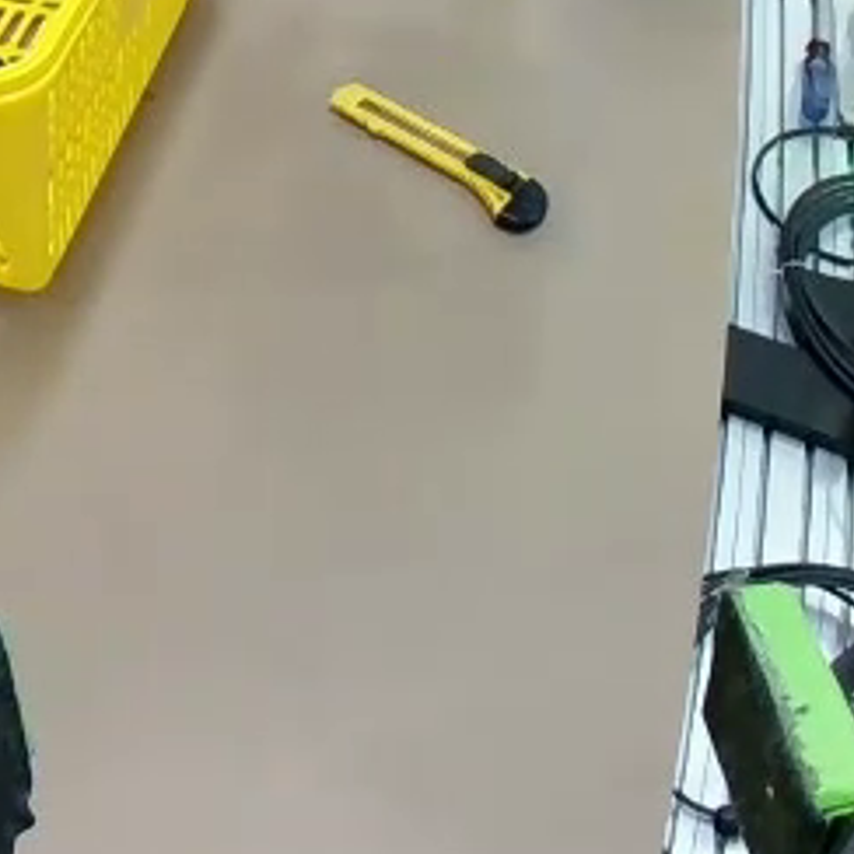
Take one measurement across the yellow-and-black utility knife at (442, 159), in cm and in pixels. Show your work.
Real span ≈ 14.6 cm
Edges: (332, 95), (543, 219)
Span in pixels = sqrt((543 - 332)^2 + (219 - 95)^2) = 245 px
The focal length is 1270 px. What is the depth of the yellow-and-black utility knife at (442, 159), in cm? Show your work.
Distance = focal length * real span / span in pixels = 1270 * 14.6 / 245 = 75.7 cm
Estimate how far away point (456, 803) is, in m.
0.494
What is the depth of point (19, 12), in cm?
78.3
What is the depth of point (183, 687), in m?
0.523
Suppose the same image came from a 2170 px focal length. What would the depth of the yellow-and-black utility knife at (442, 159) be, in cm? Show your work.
Distance = focal length * real span / span in pixels = 2170 * 14.6 / 245 = 129.3 cm
